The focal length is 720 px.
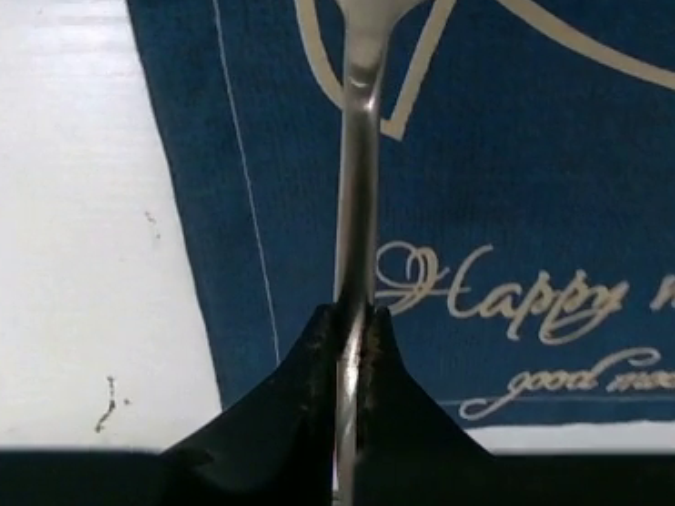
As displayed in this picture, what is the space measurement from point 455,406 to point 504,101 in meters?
0.138

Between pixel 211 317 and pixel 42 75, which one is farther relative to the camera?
pixel 211 317

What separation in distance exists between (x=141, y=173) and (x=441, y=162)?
0.082 m

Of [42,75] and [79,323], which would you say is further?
[79,323]

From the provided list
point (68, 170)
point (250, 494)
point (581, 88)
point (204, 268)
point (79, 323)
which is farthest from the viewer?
point (79, 323)

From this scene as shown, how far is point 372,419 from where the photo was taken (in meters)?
0.088

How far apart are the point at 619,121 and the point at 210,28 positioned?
10.5 cm

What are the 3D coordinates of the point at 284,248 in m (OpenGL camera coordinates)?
(-0.016, 0.001, -0.216)

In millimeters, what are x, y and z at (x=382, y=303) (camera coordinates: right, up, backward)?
(15, -16, -233)

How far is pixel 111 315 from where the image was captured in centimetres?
24.3

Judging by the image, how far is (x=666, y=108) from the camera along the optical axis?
0.177 metres

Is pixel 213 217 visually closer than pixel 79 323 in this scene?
Yes

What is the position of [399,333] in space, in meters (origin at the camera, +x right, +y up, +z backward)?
(0.021, -0.028, -0.245)

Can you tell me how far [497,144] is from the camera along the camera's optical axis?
0.612 feet

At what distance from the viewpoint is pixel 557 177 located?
0.194 meters

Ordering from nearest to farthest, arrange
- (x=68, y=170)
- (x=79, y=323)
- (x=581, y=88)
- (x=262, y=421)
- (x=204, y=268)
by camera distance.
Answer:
(x=262, y=421) → (x=581, y=88) → (x=68, y=170) → (x=204, y=268) → (x=79, y=323)

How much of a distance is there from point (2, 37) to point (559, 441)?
24.7 cm

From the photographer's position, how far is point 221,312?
237mm

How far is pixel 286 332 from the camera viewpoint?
0.244 m

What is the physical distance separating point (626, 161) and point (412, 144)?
5.9 cm

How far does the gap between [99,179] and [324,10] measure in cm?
8.1

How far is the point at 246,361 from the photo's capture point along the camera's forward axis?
0.255 meters

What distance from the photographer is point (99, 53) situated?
172 millimetres
